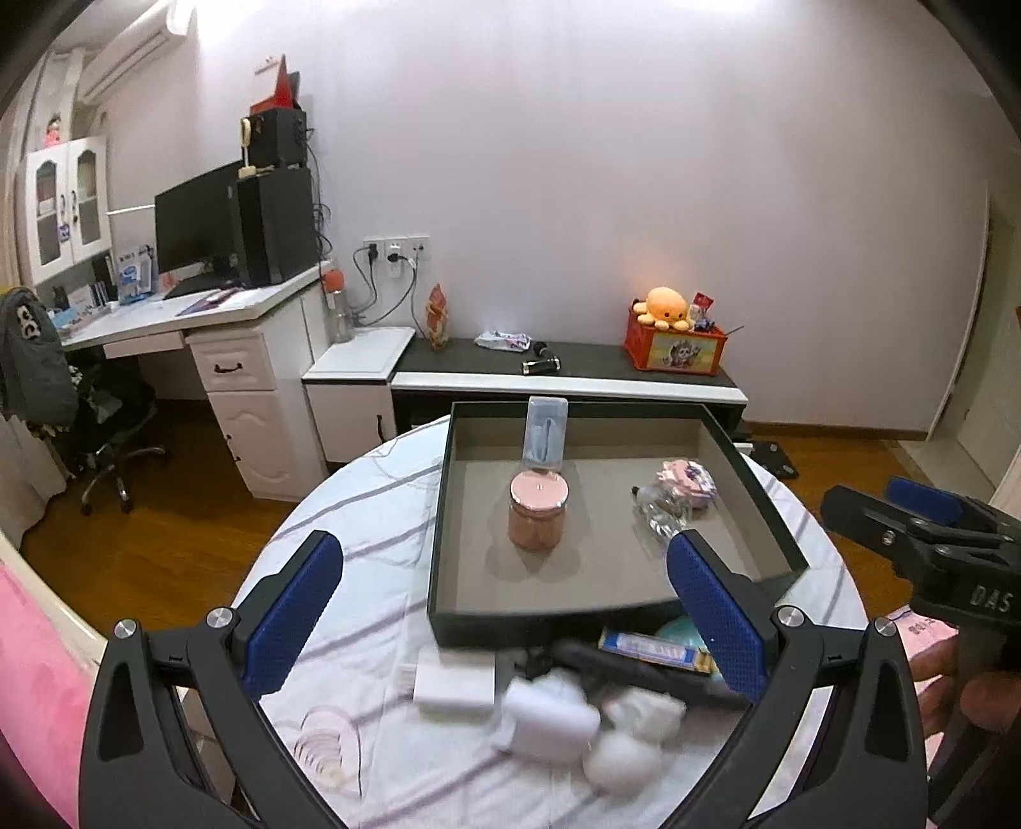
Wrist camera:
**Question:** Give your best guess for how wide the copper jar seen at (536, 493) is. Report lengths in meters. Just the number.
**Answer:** 0.042

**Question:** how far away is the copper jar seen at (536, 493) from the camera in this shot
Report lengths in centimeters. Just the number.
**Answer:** 29.4

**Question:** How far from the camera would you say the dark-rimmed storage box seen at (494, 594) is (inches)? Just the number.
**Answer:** 10.9

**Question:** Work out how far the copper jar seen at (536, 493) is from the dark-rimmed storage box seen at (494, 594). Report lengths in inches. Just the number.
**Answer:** 3.3

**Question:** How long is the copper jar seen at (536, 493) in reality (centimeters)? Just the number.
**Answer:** 6.6

